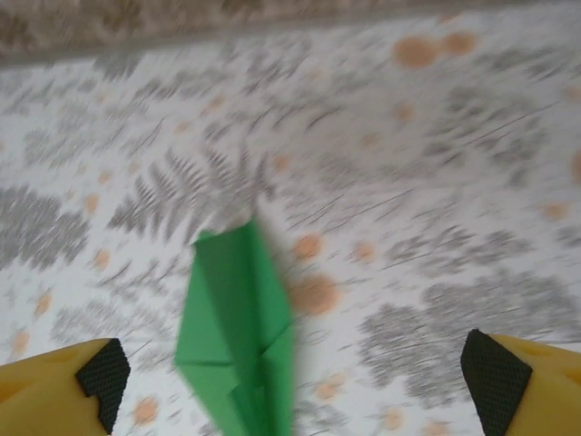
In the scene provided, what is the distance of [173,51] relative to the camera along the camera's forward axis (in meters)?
0.380

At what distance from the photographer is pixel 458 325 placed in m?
0.253

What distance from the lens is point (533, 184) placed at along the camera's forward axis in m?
0.277

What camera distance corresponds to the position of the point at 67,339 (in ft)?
0.964

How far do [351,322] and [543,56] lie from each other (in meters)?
0.288

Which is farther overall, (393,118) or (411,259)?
(393,118)

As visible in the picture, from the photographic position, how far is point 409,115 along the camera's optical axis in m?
0.312

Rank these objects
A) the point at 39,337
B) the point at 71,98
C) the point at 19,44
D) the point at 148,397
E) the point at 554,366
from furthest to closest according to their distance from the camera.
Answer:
1. the point at 19,44
2. the point at 71,98
3. the point at 39,337
4. the point at 148,397
5. the point at 554,366

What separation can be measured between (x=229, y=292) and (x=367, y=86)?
22.1 centimetres

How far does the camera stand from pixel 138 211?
1.061 feet

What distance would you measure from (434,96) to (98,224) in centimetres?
32.7

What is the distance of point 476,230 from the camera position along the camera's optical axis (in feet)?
0.895

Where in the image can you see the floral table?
(436, 182)

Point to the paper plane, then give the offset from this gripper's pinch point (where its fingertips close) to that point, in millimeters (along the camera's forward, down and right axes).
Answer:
(241, 336), offset (161, 50, -39)

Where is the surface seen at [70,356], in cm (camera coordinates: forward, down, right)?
(7.8, 3.1, -5.0)

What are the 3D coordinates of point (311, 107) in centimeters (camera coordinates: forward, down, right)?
(33.0, -10.2, 1.7)

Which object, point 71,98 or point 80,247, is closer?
point 80,247

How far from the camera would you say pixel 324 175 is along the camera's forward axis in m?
0.306

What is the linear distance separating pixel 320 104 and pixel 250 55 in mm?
98
